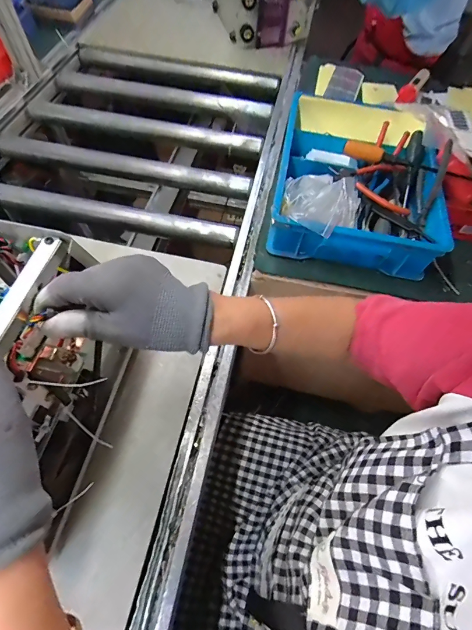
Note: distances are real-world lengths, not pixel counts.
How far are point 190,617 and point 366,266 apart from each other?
62.8 cm

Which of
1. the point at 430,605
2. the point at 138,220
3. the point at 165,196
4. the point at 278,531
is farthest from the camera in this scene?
the point at 165,196

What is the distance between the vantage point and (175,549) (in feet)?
1.253

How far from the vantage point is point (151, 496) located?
0.406 m

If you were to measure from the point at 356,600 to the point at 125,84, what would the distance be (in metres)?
1.135

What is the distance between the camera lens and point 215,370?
496mm

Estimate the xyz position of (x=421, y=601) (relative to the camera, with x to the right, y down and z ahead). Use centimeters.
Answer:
(12.6, 19.5, 22.5)

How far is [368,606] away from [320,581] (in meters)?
0.046

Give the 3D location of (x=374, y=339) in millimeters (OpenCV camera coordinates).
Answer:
(144, 25, 341)

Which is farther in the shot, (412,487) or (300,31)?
(300,31)

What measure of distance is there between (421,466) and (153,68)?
1.181 metres

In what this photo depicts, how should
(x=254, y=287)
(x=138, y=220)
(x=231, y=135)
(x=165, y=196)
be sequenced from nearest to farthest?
(x=254, y=287)
(x=138, y=220)
(x=231, y=135)
(x=165, y=196)

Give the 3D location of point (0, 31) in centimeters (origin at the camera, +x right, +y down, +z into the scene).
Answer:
(-53.3, -64.0, 74.6)

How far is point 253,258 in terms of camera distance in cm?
56.9

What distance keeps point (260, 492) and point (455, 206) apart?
0.585 meters

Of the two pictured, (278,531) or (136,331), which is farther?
(278,531)

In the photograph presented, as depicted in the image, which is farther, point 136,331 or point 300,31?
point 300,31

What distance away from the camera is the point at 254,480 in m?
0.543

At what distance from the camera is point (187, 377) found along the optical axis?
1.609 feet

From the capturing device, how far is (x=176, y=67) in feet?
3.199

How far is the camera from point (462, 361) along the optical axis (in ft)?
0.850

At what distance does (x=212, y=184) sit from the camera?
0.723m

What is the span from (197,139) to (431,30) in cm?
86.4
